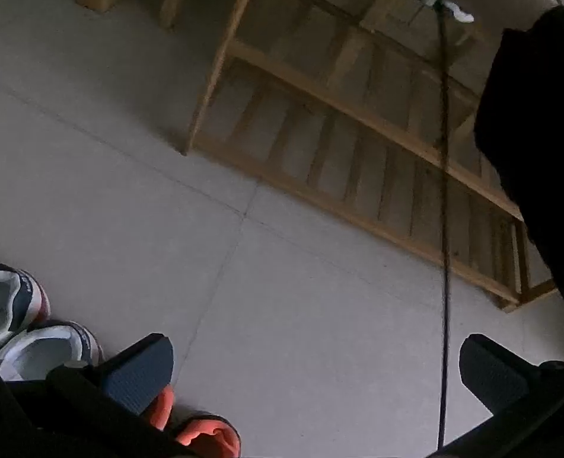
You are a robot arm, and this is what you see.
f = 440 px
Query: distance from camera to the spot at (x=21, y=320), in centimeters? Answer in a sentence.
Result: From the lens, the spot at (x=21, y=320) is about 40.2 centimeters away.
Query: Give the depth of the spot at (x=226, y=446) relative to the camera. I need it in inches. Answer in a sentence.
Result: In camera coordinates, the spot at (x=226, y=446) has a depth of 16.6 inches.
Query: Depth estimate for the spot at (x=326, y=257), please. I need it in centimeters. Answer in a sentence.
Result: The spot at (x=326, y=257) appears at a camera distance of 69.9 centimeters.
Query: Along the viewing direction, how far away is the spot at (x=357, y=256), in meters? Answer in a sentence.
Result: The spot at (x=357, y=256) appears at a camera distance of 0.725 meters.
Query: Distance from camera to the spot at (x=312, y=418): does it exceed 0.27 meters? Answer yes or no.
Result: Yes
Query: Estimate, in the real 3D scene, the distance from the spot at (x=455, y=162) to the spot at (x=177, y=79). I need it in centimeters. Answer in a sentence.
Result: Going straight from the spot at (x=455, y=162) to the spot at (x=177, y=79) covers 50.0 centimeters.
